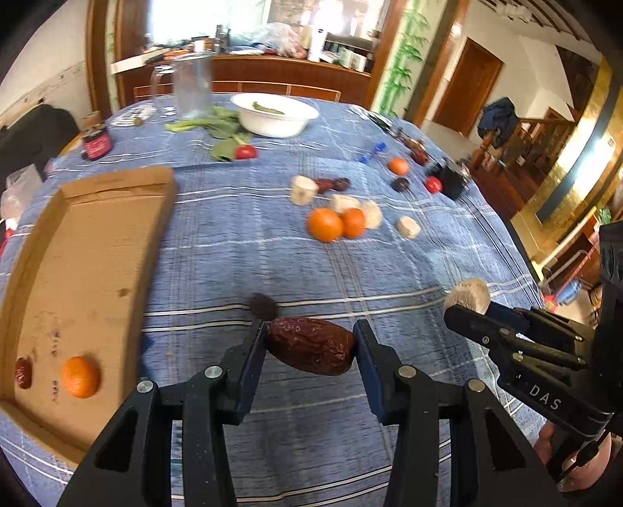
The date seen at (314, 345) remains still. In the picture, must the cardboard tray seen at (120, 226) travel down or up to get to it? Down
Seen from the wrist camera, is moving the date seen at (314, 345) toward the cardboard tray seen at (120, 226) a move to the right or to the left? Left
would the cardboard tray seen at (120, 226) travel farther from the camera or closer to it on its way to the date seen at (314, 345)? Closer
